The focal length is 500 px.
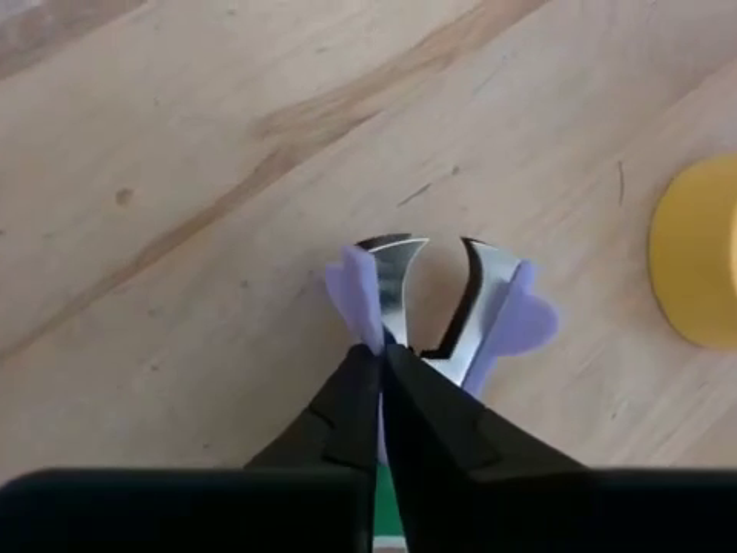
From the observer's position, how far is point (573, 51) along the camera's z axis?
14.4 cm

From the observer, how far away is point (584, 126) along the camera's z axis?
0.479 ft

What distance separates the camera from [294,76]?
116mm

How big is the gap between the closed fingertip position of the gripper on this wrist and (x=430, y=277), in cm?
3.1

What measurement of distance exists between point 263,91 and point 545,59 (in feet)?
0.261

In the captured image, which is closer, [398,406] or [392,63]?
[398,406]

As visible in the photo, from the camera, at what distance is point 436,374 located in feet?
0.295

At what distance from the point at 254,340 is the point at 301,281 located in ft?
0.058

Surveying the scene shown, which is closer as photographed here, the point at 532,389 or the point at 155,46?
the point at 155,46

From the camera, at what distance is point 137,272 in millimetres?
104

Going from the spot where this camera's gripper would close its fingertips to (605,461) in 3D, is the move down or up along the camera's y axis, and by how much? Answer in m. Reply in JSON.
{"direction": "down", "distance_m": 0.036}

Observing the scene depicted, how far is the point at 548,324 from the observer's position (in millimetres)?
124

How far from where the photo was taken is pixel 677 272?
148mm

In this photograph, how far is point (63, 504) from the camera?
0.033m

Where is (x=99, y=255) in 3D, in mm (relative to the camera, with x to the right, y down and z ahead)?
(-57, -4, 101)

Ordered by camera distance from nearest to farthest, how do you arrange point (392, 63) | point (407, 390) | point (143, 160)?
point (407, 390)
point (143, 160)
point (392, 63)

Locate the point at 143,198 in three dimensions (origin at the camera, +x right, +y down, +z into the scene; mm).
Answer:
(-49, -17, 104)

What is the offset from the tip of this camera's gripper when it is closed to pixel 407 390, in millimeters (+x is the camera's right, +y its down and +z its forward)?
(5, -1, -28)

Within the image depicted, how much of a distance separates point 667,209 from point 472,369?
85 millimetres

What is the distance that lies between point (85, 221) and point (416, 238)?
0.072 meters

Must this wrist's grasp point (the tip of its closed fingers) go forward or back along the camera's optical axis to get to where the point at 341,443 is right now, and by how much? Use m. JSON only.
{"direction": "back", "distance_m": 0.046}

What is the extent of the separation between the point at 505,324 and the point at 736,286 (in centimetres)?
6.6

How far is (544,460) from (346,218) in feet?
0.246

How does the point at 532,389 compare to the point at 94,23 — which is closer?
the point at 94,23

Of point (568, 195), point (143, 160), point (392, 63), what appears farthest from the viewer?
point (568, 195)

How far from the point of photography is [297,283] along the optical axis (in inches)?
4.61

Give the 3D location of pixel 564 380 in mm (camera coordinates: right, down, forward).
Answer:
(55, 30, 146)
